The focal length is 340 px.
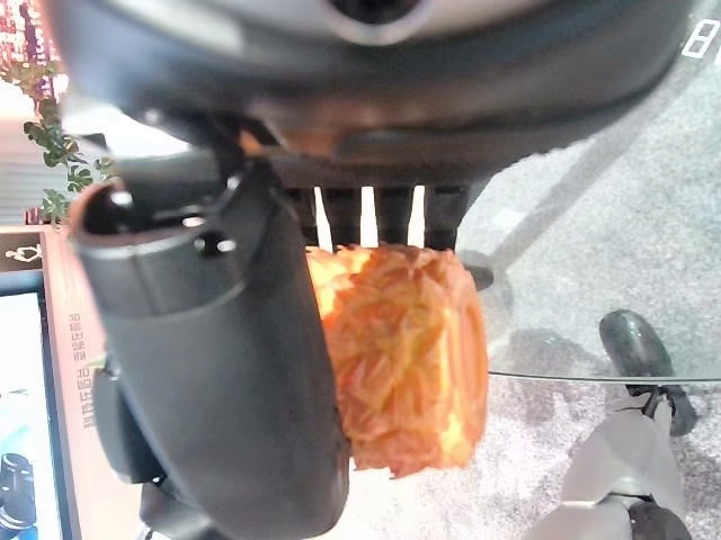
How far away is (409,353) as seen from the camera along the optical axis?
0.311 feet

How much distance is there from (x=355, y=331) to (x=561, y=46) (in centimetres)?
7.7

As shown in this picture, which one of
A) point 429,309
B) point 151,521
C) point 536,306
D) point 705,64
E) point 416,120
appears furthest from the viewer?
point 536,306

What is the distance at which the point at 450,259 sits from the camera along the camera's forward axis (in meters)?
0.111

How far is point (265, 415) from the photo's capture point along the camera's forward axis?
0.064 m

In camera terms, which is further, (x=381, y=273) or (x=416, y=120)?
(x=381, y=273)

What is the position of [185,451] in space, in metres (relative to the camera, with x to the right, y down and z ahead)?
(-0.034, 0.033, 0.066)

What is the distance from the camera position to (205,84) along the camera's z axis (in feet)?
0.151

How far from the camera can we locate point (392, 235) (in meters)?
0.136

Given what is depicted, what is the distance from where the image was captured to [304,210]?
0.377ft

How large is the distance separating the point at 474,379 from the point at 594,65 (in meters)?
0.085

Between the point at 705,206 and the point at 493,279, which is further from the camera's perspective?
the point at 493,279

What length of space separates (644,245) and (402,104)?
1.991ft

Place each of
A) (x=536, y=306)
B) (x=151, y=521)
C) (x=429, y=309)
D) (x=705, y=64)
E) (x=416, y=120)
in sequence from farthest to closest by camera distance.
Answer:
1. (x=536, y=306)
2. (x=705, y=64)
3. (x=151, y=521)
4. (x=429, y=309)
5. (x=416, y=120)

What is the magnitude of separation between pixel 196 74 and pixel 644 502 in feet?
1.302

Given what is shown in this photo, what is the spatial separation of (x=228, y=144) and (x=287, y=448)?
58 millimetres

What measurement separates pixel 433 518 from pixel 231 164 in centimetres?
104.1

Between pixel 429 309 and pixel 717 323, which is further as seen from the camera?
pixel 717 323

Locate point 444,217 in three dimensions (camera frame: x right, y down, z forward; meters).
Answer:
(0.032, -0.023, 0.125)

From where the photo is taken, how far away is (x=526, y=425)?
0.631 m

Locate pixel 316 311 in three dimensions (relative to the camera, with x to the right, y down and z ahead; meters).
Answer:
(-0.009, 0.006, 0.071)

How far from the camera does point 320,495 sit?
8.0 cm

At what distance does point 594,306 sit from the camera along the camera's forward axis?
546mm
